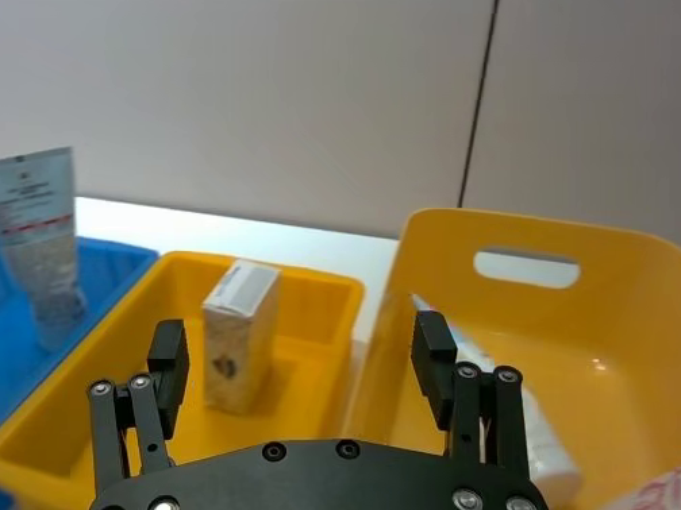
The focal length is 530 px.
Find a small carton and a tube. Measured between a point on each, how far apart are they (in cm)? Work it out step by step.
Small carton: at (241, 309), depth ≈ 34.6 cm
Tube: at (22, 192), depth ≈ 36.1 cm
Offset in the image plane ≈ 17.0 cm
Depth offset = 36.1 - 34.6 = 1.5 cm
Distance = sqrt(offset in the image plane^2 + depth offset^2) = sqrt(17.0^2 + 1.5^2) = 17.1 cm
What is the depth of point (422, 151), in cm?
56.5
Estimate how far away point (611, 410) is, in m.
0.39
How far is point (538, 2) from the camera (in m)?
0.45
